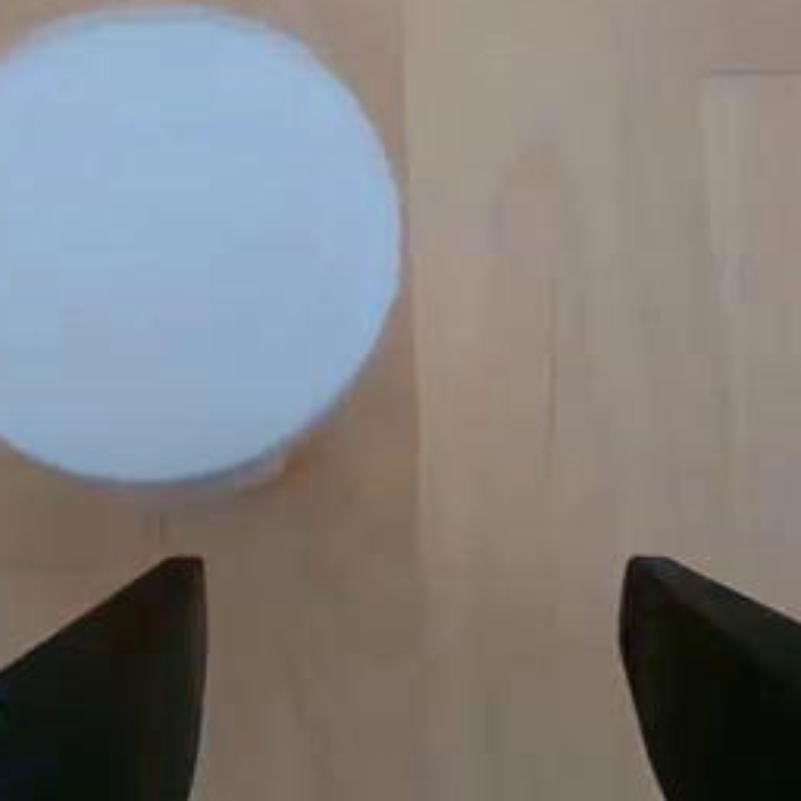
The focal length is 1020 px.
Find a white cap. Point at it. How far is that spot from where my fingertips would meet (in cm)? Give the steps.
Where the fingertips would meet: at (413, 594), depth ~ 10.9 cm
White cap: at (154, 233), depth ~ 9.2 cm
Forward = object depth - fingertip depth = 9.2 - 10.9 = -1.7 cm
Right of the fingertips ~ -2.5 cm
Down from the fingertips ~ -3.6 cm
Total distance = sqrt(forward**2 + right**2 + down**2) = sqrt((-1.7)**2 + (-2.5)**2 + (-3.6)**2) = 4.7 cm
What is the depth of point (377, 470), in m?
0.152
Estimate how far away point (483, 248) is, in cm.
15.7
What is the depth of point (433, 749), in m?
0.146
